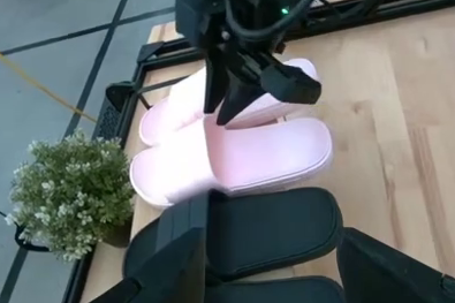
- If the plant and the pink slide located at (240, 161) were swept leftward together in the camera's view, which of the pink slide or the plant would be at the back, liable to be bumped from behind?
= the pink slide
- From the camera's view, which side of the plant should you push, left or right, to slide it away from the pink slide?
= right
